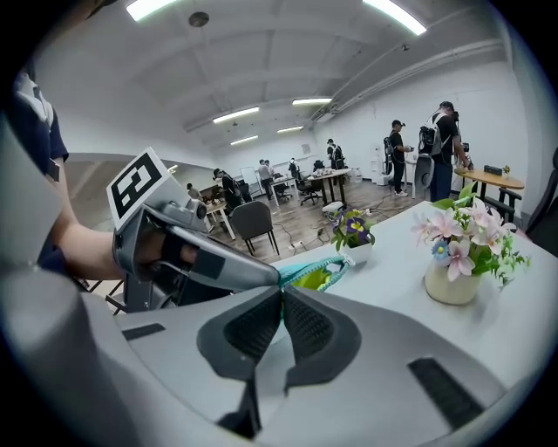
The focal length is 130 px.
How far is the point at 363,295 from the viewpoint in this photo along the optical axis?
0.24 m

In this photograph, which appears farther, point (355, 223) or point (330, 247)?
point (330, 247)

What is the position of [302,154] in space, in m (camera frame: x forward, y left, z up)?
(5.023, -0.817, 2.764)

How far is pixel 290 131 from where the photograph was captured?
190.44 inches

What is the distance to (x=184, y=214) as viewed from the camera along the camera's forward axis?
11.3 centimetres

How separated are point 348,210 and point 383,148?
432.8 cm

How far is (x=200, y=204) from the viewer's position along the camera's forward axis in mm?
143

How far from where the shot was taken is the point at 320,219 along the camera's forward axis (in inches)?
96.67

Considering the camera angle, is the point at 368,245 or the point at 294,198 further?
the point at 294,198

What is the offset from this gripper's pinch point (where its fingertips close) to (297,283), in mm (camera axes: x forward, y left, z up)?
(10, -22, -5)

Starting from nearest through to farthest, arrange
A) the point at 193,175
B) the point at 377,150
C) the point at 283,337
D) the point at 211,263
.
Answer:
the point at 211,263
the point at 283,337
the point at 377,150
the point at 193,175

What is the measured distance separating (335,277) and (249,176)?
5.45 meters

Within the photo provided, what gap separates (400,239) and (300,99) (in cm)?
423.1

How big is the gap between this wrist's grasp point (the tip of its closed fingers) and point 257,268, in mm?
19

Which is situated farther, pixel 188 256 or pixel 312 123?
pixel 312 123

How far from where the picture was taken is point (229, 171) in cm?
513.9

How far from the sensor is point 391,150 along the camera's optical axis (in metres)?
2.15

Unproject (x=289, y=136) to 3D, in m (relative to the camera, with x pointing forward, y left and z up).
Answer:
(4.879, -0.284, 3.496)

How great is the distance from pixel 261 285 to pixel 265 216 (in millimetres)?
1317

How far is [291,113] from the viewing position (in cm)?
415.4

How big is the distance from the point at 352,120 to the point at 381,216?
12.675ft

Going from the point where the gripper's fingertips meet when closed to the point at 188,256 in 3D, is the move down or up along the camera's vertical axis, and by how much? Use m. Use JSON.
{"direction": "up", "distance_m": 0.025}

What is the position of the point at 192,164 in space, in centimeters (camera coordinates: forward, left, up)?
(345.7, 279.1, 177.6)

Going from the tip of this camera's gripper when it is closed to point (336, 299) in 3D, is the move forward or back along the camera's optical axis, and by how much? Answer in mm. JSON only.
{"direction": "back", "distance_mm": 30}

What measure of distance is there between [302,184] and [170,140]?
12.288 ft

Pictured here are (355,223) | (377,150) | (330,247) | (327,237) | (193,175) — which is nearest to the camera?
(355,223)

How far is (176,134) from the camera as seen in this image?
269.1cm
